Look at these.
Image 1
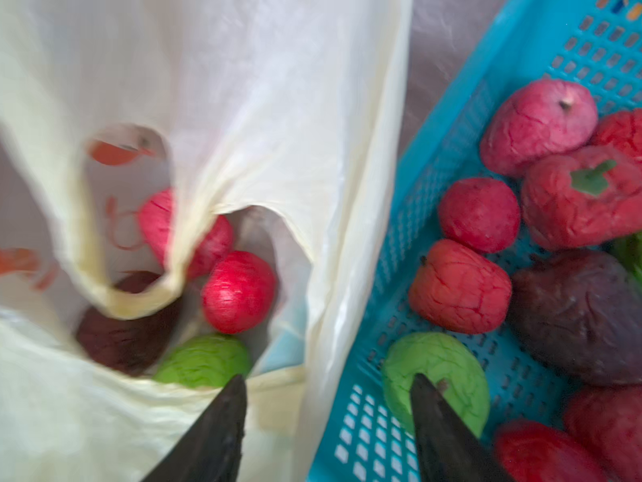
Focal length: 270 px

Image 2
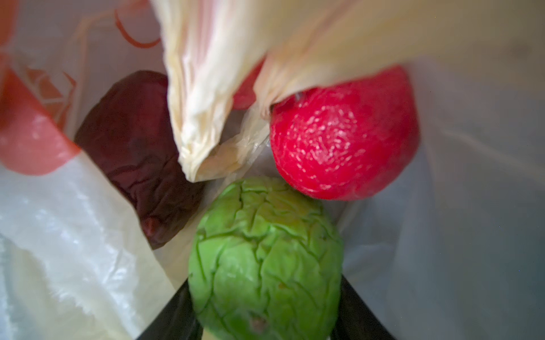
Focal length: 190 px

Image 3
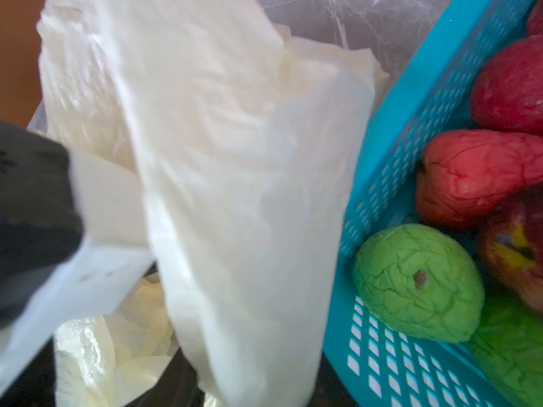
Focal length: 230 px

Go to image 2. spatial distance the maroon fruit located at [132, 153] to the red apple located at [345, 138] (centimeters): 9.1
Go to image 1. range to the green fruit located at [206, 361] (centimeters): 18.2
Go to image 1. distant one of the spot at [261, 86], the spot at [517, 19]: spot at [517, 19]
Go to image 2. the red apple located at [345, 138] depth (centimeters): 6.3
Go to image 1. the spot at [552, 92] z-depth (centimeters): 18.7
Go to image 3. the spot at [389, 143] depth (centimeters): 10.1
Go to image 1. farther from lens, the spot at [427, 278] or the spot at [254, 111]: spot at [427, 278]
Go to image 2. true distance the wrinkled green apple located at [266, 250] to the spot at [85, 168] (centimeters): 6.3
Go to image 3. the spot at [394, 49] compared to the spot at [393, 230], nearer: spot at [393, 230]
